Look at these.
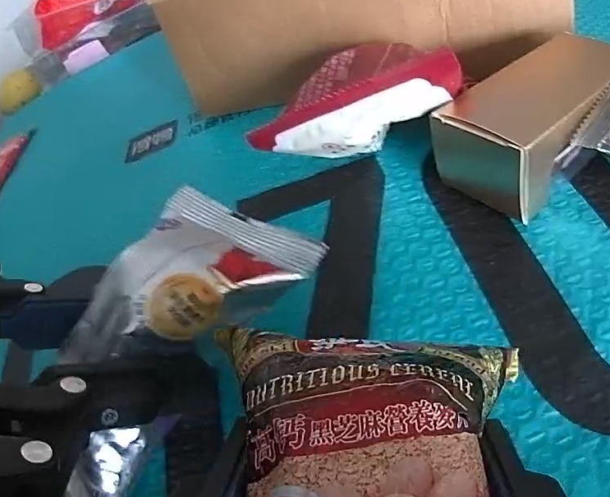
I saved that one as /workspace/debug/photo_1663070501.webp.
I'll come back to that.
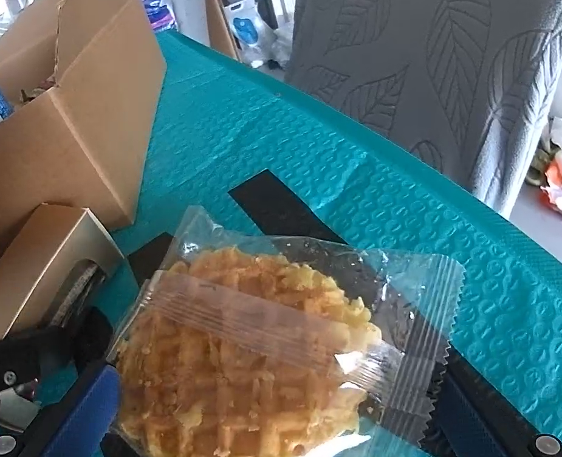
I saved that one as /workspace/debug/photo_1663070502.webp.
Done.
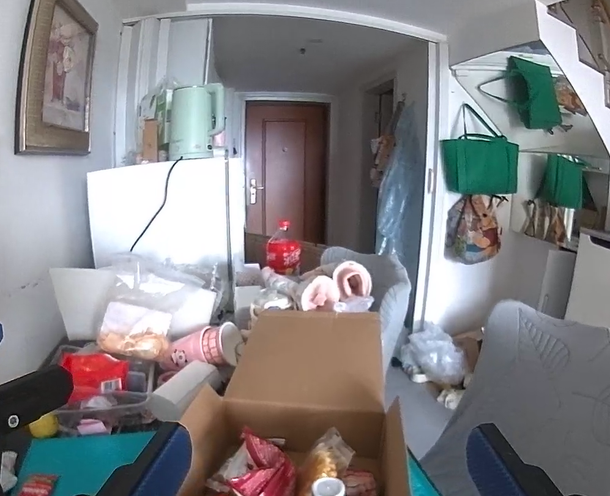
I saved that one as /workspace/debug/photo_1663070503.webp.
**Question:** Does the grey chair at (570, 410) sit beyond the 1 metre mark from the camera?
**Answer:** No

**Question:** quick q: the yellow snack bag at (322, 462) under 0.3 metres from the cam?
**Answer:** No

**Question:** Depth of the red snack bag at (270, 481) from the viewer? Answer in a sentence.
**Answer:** Looking through the camera, the red snack bag at (270, 481) is about 0.339 metres away.

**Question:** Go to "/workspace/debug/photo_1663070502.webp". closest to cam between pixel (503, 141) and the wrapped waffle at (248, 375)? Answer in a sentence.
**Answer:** Between pixel (503, 141) and the wrapped waffle at (248, 375), the lens is nearest to the wrapped waffle at (248, 375).

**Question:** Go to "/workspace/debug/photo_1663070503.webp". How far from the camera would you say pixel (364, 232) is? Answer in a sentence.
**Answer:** From where the picture was taken, pixel (364, 232) is about 3.359 metres away.

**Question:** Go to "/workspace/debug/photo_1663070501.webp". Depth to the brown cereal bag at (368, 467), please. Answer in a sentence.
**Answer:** The distance between the lens and the brown cereal bag at (368, 467) is 0.086 metres.

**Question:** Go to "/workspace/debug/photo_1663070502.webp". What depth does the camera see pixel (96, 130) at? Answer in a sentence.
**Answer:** The depth of pixel (96, 130) is 0.169 metres.

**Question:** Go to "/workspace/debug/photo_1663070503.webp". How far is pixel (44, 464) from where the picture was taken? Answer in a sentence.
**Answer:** From where the picture was taken, pixel (44, 464) is about 0.422 metres away.

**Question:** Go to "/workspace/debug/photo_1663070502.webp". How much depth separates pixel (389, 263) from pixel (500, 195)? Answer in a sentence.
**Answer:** From the camera, pixel (500, 195) is more distant than pixel (389, 263) by 0.182 metres.

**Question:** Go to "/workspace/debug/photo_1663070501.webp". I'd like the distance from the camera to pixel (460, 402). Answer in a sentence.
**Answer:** The distance from the camera to pixel (460, 402) comes out to 0.097 metres.

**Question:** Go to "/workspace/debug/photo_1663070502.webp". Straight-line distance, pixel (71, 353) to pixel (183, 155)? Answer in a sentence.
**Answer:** The vector from pixel (71, 353) to pixel (183, 155) has a length of 0.136 metres.

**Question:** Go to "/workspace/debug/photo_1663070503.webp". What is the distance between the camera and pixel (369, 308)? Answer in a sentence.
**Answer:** The distance between the lens and pixel (369, 308) is 0.730 metres.

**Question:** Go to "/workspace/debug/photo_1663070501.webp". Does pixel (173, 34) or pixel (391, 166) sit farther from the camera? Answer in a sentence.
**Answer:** Ranking pixel (173, 34) and pixel (391, 166) by depth, the farther comes out as pixel (173, 34).

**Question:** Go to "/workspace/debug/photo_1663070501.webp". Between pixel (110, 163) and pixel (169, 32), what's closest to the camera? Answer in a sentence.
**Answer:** Comparing pixel (110, 163) with pixel (169, 32), the nearer to the camera is pixel (169, 32).

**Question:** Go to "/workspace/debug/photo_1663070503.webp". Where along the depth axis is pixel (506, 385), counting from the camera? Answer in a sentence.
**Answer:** Pixel (506, 385) lies at roughly 0.575 metres from the camera.

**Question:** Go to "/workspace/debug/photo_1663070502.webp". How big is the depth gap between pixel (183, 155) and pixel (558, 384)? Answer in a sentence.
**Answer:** The difference in camera distance, pixel (183, 155) minus pixel (558, 384), is 0.138 metres.

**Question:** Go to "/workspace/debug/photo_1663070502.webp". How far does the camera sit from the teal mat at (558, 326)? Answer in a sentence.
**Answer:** Seen from the camera, the teal mat at (558, 326) lies at a depth of 0.100 metres.

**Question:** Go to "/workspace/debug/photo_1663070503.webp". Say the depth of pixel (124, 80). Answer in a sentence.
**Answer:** The depth of pixel (124, 80) is 1.555 metres.

